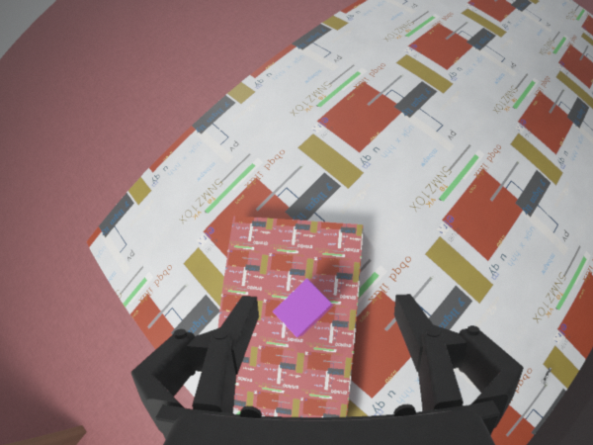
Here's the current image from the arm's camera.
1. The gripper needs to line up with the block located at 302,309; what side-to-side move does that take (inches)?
Something like 0.9 in to the left.
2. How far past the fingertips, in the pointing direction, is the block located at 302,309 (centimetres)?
Estimated 18.0 cm.
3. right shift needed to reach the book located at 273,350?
Nope
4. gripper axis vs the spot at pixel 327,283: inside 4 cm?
Nope
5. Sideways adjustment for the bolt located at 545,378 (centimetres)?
Roughly 29.8 cm to the right for the bolt located at 545,378.
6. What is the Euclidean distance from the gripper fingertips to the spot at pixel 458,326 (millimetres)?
Around 306 mm, I'd say.
